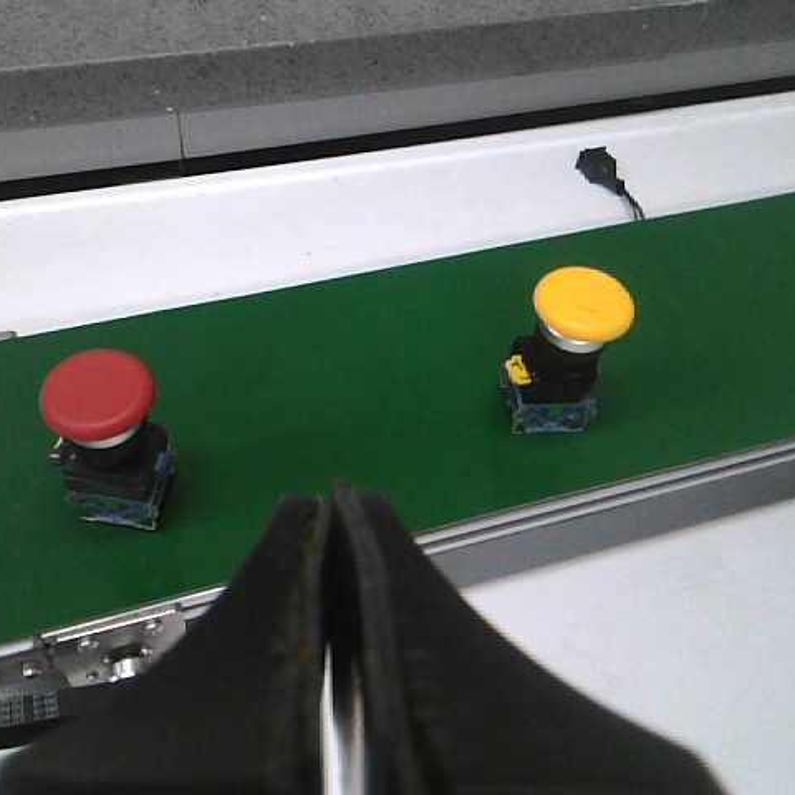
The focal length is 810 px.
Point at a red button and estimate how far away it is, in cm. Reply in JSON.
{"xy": [98, 393], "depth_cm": 28.4}
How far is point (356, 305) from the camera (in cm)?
41.4
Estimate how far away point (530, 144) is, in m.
0.61
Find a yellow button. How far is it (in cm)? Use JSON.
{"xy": [580, 302], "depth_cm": 32.4}
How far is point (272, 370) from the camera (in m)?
0.39
